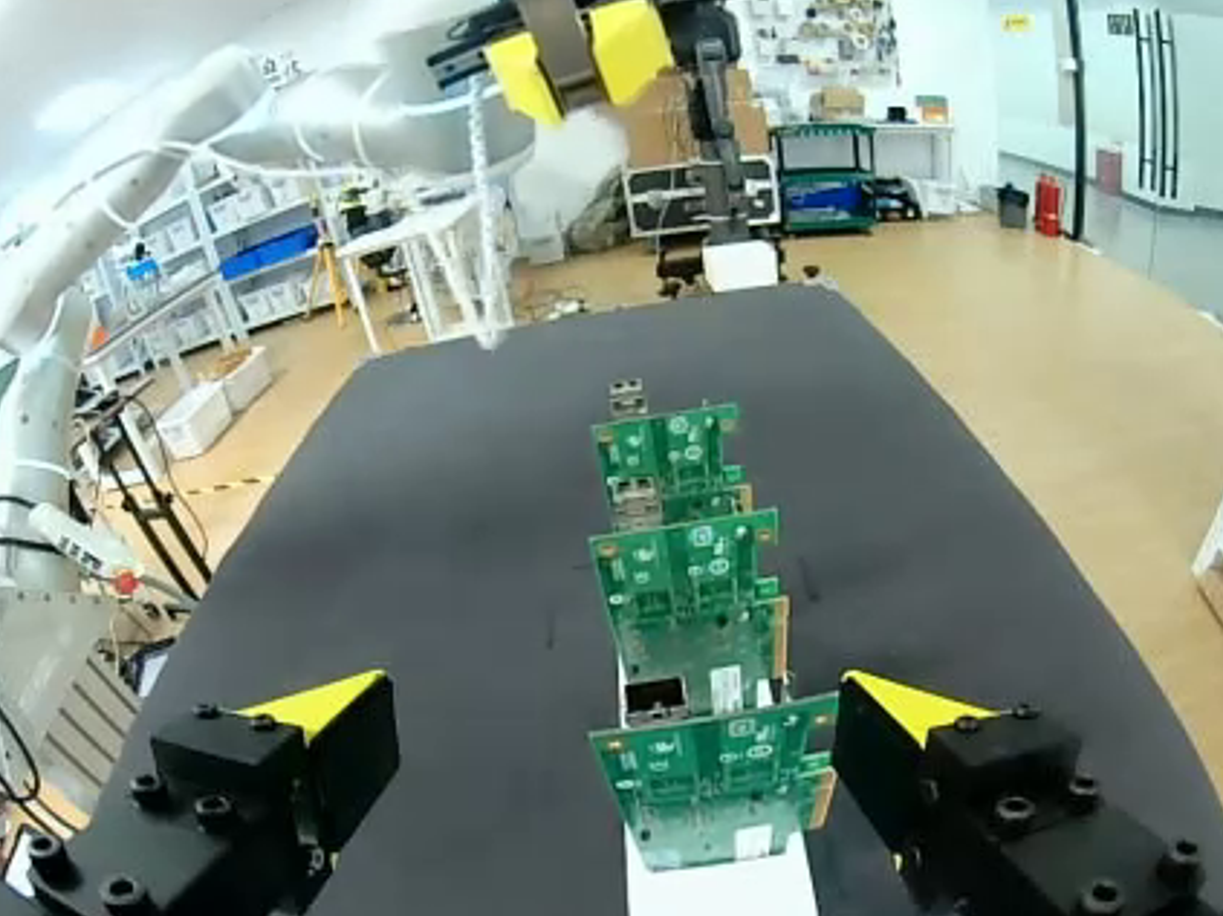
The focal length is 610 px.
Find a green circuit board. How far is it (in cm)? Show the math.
Pixel: (666, 472)
Edges: (602, 478), (725, 458)
Size in pixels = √((725 - 602)² + (478 - 458)²) = 125 px
Physical size ≈ 5.7 cm
Distance = focal length · physical size / size in pixels = 610 · 5.7 / 125 = 27.8 cm
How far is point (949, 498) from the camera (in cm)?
40.3
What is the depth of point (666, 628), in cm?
23.6
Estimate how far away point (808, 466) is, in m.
0.463
